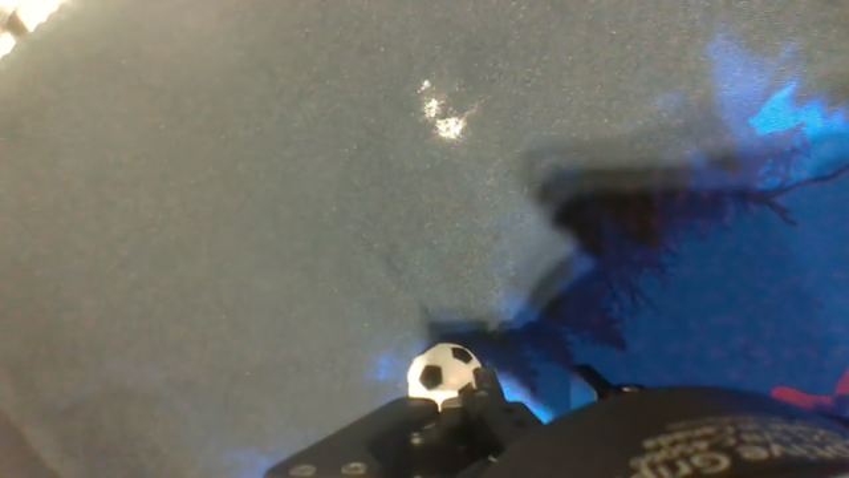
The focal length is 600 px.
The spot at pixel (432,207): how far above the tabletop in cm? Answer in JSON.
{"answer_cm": 0.0}
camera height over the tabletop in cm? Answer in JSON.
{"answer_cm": 27.8}
